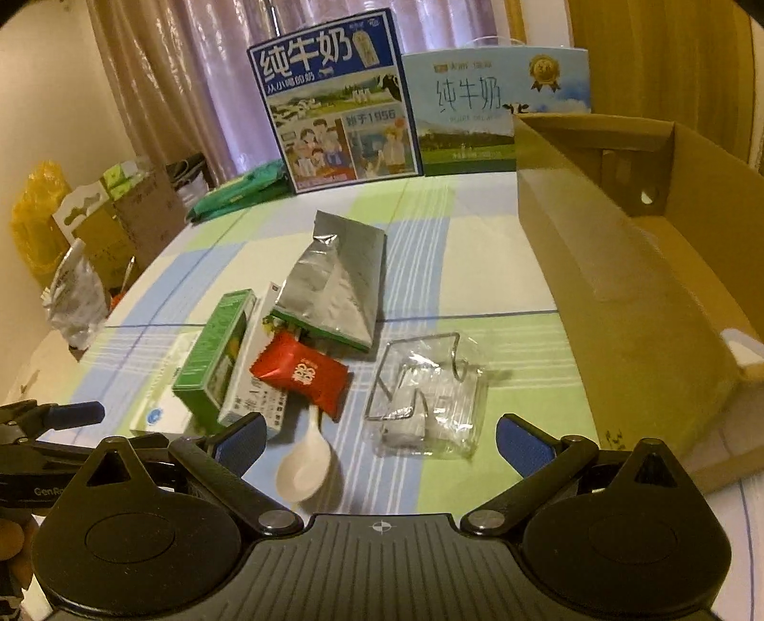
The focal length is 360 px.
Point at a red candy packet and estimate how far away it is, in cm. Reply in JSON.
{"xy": [287, 365], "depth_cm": 24.1}
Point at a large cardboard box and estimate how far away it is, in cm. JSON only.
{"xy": [664, 281], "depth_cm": 10.2}
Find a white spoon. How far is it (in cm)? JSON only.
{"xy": [301, 473], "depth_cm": 20.9}
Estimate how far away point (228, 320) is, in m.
0.267
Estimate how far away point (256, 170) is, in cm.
57.6
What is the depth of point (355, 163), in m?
0.530
